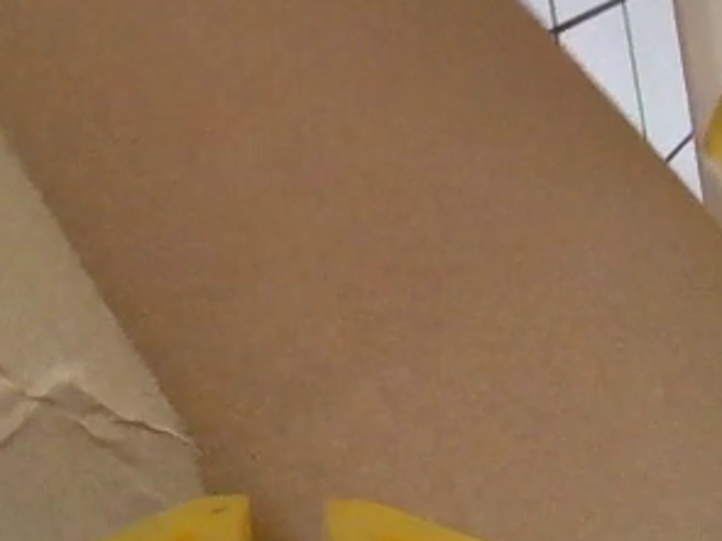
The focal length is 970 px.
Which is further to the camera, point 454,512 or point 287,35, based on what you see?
point 287,35

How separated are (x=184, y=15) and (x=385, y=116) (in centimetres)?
3.8

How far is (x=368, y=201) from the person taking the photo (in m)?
0.142

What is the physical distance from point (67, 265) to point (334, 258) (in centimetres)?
3.8

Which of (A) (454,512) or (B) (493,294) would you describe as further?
(B) (493,294)

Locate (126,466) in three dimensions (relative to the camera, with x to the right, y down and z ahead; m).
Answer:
(-0.026, 0.021, 0.105)

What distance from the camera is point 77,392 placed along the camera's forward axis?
107mm

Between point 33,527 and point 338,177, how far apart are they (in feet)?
0.204

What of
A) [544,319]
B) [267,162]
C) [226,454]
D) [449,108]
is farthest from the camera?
[449,108]

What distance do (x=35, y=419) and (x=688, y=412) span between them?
10.2 cm

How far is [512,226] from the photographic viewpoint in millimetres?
163

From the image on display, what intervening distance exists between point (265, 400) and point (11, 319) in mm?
32

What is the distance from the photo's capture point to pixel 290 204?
13.0 centimetres

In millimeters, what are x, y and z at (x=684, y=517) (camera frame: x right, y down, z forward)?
(45, 34, 142)

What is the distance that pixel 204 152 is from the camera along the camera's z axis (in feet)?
0.408

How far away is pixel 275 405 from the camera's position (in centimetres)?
10.9

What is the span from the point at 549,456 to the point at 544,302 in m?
0.030

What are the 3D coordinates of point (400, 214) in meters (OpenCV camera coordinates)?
(0.006, -0.009, 0.145)

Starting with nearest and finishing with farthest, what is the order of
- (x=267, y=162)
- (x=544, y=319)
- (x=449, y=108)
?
(x=267, y=162)
(x=544, y=319)
(x=449, y=108)

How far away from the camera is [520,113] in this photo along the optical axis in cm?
19.0

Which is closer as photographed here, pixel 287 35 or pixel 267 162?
pixel 267 162

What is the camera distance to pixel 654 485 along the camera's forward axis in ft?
0.469

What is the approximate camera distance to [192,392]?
0.103 m
